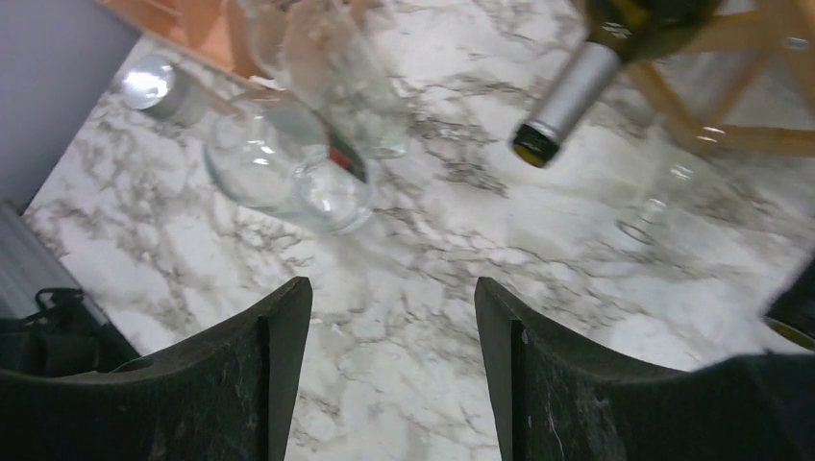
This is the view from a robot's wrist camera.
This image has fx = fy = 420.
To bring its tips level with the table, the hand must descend 24.5 centimeters.
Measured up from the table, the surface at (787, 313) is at 15.4 centimeters.
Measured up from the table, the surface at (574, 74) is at 16.1 centimeters.
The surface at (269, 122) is 15.5 centimeters above the table.
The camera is 38.7 centimeters above the table.
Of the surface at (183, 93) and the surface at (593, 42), the surface at (183, 93) is higher.
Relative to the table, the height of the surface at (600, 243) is 0.0 centimeters.
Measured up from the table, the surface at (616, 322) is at 0.0 centimeters.
